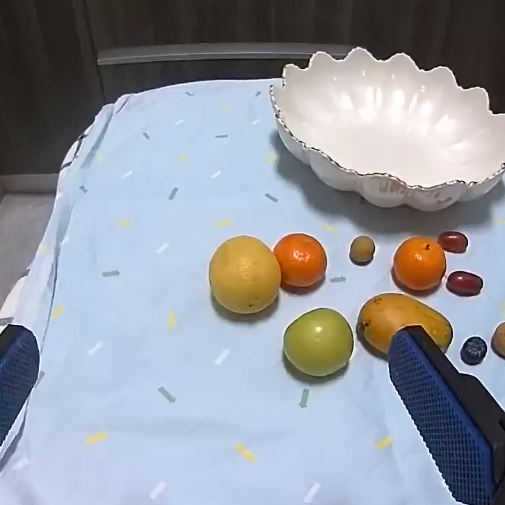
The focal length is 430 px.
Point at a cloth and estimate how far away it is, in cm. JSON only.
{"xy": [170, 483], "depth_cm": 22.9}
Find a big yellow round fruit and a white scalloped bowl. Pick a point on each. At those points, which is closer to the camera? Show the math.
Big yellow round fruit: at (243, 273), depth ~ 29.9 cm
White scalloped bowl: at (390, 131), depth ~ 49.6 cm
Comparison: 29.9 < 49.6
Answer: big yellow round fruit
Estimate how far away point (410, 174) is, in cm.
43.4
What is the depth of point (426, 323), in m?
0.271
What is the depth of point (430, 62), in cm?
81.9
